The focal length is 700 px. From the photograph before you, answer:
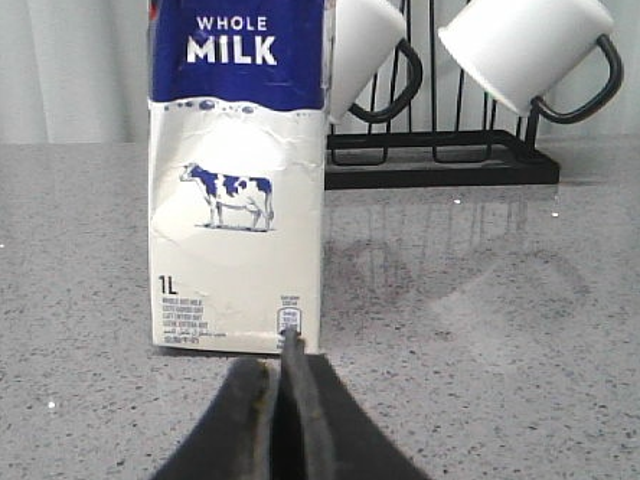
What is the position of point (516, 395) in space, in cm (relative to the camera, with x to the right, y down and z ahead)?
(7.9, 6.2, 29.0)

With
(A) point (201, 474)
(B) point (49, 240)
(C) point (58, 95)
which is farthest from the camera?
(C) point (58, 95)

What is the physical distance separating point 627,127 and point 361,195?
1.170 ft

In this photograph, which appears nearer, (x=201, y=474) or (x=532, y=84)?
(x=201, y=474)

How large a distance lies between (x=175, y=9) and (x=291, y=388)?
19.8 cm

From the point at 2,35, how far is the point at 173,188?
19.39 inches

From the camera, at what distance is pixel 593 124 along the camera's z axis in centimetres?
74.1

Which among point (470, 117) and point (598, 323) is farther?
point (470, 117)

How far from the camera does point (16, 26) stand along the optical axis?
2.198 ft

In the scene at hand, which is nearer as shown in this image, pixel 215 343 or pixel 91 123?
pixel 215 343

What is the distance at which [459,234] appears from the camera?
46.0 centimetres

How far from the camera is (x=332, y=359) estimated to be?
0.313m

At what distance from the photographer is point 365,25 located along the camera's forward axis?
0.475 metres

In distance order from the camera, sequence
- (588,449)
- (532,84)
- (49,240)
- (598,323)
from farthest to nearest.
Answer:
(532,84), (49,240), (598,323), (588,449)

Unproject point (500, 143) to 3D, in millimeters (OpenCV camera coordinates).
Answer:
(163, -87, 652)

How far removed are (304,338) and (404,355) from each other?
4.6 cm

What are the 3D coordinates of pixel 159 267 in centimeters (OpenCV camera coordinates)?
(-6.8, 1.2, 29.7)

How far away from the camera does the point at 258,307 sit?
0.301 metres

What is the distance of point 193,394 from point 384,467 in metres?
0.217

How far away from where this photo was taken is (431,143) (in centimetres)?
66.3

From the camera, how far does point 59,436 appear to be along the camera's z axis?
10.22 inches

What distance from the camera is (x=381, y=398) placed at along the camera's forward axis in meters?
0.286

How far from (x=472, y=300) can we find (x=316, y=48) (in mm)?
169
